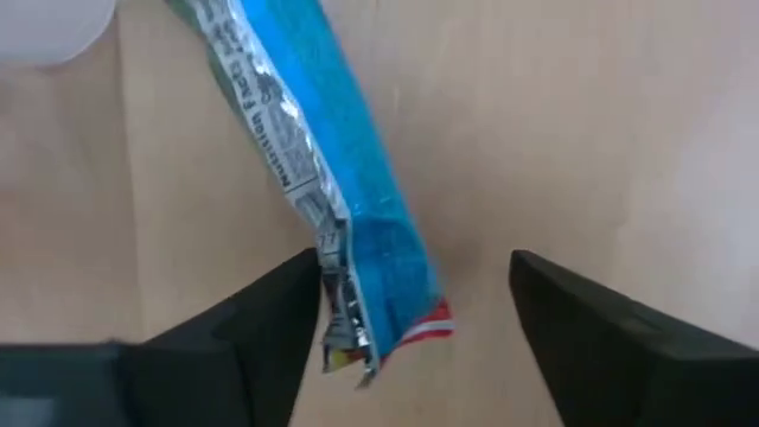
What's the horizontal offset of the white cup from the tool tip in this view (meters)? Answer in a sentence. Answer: Taken left-right from the claw, the white cup is located 0.097 metres to the left.
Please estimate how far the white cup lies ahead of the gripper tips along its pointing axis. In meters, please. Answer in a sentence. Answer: The along-axis distance from the fingertips to the white cup works out to 0.016 metres.
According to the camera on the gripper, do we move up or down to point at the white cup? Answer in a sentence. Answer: Pointing the TCP at the white cup means moving it in the image up.
